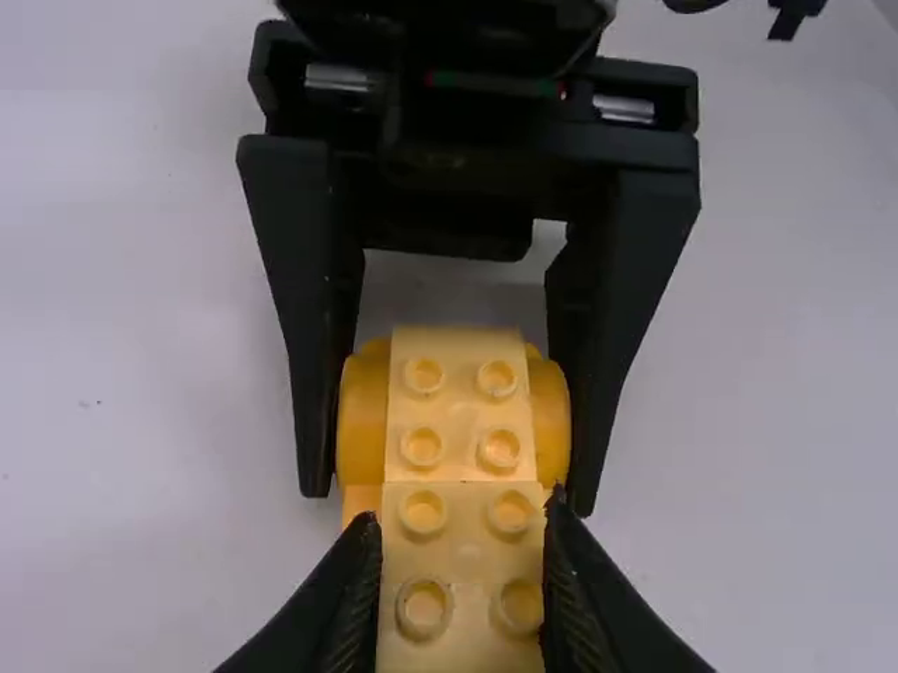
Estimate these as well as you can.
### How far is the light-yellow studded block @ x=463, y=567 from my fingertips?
0.2 inches

